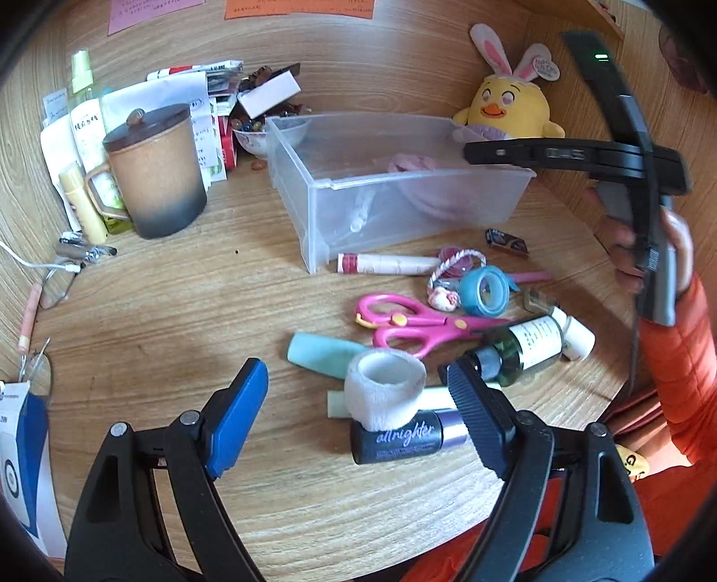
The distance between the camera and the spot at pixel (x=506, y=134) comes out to 12.6 inches.
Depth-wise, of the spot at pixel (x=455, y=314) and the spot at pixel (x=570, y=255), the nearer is the spot at pixel (x=455, y=314).
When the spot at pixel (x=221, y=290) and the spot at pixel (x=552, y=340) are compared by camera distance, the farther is the spot at pixel (x=221, y=290).
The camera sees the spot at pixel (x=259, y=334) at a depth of 6.8 inches.
